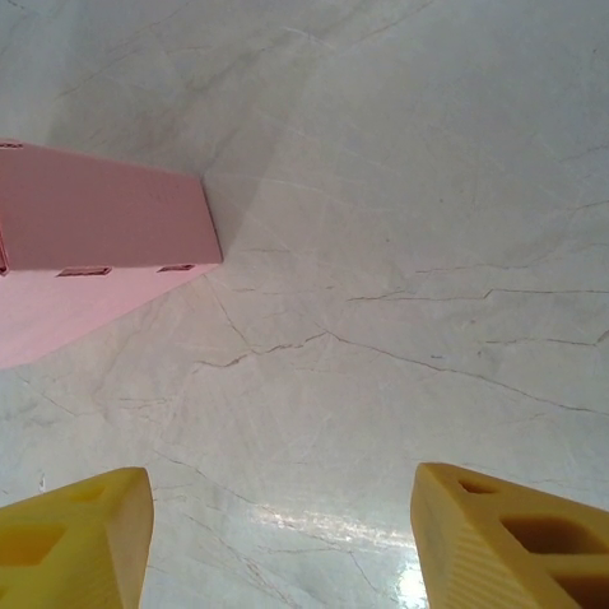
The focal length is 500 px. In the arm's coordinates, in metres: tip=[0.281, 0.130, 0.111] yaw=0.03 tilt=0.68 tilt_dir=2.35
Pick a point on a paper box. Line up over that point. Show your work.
Paper box: at (13, 246)
Where the gripper would land: (414, 404)
Gap right in the image ~ -0.084 m
Gap up in the image ~ 0.054 m
Image right, in the arm's axes = (cos(yaw), sin(yaw)) = (cos(0.03), sin(0.03)) = (1.000, 0.030)
Image up, in the arm's axes = (-sin(yaw), cos(yaw)) = (-0.030, 1.000)
Move = gap right * image right + gap up * image up = -0.084 * (1.000, 0.030) + 0.054 * (-0.030, 1.000) = (-0.086, 0.051) m
New position = tip + move = (0.281, 0.130) + (-0.086, 0.051) = (0.195, 0.181) m
Distance to move = sqrt((-0.086)**2 + 0.051**2) = 0.100 m
Lined up before the move (within 0.02 m)? 0.100 >= 0.02, so no
